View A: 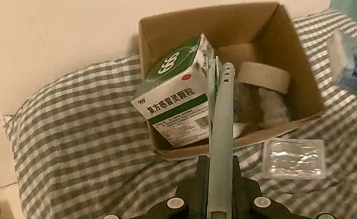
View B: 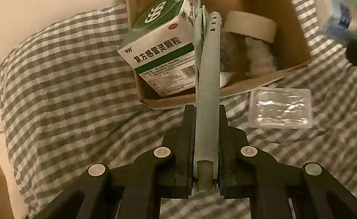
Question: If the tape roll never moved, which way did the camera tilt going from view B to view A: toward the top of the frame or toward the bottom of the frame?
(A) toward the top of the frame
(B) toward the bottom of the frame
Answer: A

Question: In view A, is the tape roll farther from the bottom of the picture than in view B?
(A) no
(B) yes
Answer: A

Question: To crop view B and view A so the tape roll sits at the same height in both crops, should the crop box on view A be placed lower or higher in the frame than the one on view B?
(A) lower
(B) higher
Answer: A

